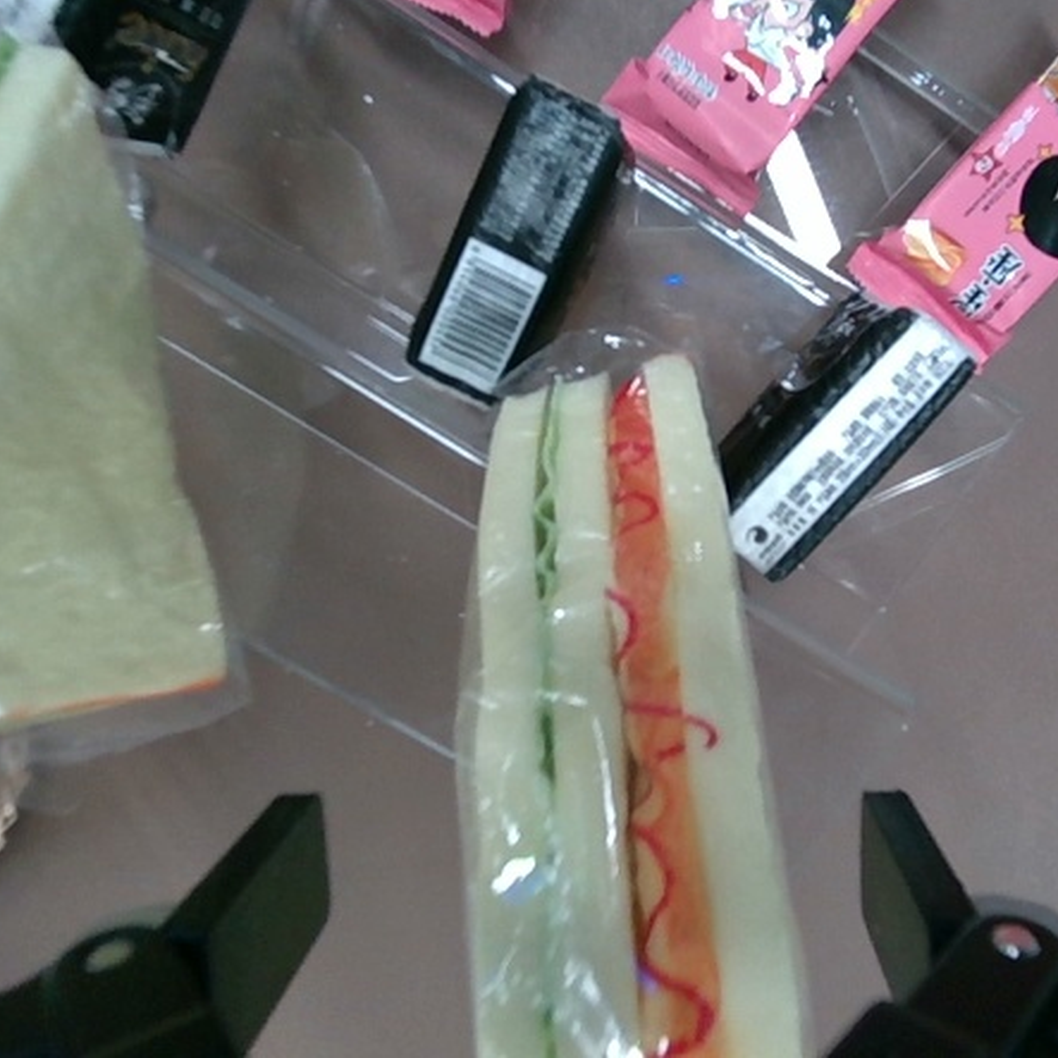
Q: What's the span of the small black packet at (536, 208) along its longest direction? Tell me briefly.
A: Probably 0.072m.
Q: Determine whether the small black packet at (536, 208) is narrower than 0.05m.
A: Yes.
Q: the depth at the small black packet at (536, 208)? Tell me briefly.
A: It's roughly 0.212m from the lens.
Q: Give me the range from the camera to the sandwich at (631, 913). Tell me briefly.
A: I'd estimate 0.146m.
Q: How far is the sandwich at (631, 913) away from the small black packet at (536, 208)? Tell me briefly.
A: Just about 0.149m.
